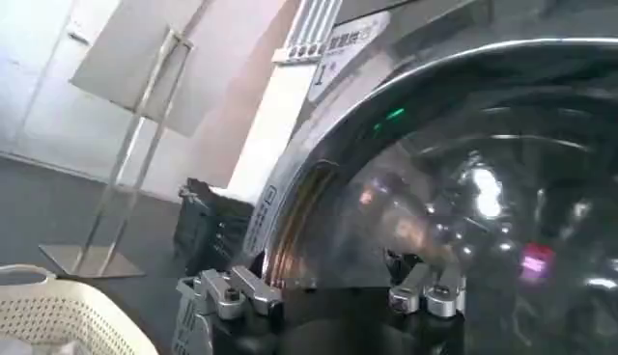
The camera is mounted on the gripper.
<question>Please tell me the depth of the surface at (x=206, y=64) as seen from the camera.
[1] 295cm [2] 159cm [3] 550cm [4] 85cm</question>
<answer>2</answer>
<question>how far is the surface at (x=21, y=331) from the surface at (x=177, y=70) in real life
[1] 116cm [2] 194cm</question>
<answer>1</answer>
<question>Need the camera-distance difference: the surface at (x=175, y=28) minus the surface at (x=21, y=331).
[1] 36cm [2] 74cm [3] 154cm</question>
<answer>2</answer>
